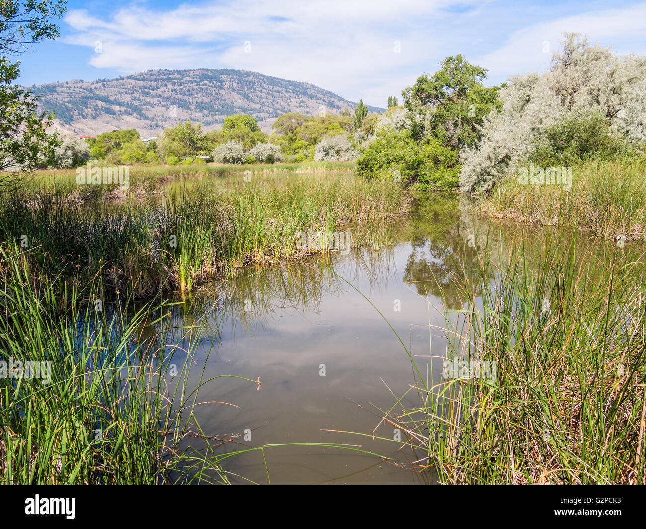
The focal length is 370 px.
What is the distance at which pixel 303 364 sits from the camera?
10.4ft

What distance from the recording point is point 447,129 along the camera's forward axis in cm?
1645

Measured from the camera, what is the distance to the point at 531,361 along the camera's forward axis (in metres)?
2.05

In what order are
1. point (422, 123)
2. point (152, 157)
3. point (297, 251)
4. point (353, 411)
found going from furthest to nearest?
point (152, 157) → point (422, 123) → point (297, 251) → point (353, 411)

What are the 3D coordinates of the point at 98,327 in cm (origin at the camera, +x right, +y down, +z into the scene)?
(-135, 38, 223)

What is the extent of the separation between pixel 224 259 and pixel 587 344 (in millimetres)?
4672

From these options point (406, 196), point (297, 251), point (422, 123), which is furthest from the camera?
point (422, 123)

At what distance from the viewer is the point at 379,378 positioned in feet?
9.50

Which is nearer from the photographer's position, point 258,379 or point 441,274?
point 258,379

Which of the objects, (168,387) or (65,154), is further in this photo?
(65,154)

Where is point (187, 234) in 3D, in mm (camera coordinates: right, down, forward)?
(-1847, -402, 5023)

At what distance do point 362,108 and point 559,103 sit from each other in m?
48.7

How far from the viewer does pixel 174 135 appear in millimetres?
52062

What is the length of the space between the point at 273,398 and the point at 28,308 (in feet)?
6.91

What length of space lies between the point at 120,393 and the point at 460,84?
17.6 meters

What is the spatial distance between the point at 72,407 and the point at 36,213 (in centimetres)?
439

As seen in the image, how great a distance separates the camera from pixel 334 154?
3756 centimetres

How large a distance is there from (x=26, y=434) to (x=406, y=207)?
11.0 m

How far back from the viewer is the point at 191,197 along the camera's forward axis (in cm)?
658

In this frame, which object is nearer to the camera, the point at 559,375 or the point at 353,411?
the point at 559,375

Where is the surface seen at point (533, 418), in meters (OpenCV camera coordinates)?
(0.95, 0.70, 1.67)

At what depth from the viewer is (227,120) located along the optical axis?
63969 millimetres

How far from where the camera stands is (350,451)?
2.16 meters
